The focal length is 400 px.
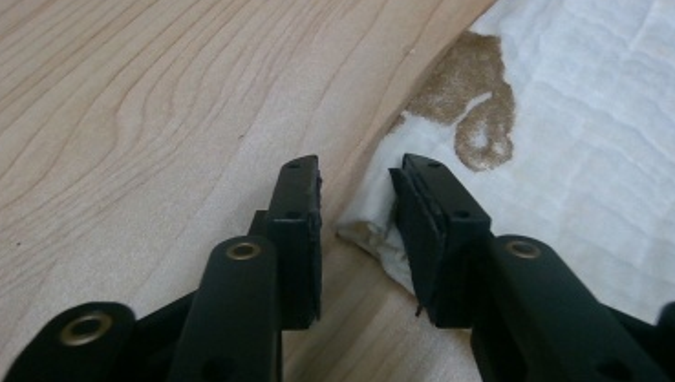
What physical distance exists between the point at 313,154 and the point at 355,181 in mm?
14

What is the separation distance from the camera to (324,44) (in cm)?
13.1

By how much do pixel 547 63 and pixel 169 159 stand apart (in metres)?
0.120

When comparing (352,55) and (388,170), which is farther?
(352,55)

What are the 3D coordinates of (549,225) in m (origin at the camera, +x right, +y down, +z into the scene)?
(0.055, 0.009, 0.103)

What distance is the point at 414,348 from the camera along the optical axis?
102 mm

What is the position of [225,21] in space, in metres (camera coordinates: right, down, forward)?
(-0.037, -0.057, 0.131)

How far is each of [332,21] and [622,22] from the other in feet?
0.347

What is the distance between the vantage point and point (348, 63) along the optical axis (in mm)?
130

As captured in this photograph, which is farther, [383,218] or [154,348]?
[383,218]

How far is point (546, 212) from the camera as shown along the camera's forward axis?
0.103 m

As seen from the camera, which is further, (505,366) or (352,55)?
(352,55)

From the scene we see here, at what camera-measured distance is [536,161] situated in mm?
108

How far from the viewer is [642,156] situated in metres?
0.126

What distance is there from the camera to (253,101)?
0.122 m

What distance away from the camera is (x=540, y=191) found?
0.344 feet

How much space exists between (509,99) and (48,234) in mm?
133
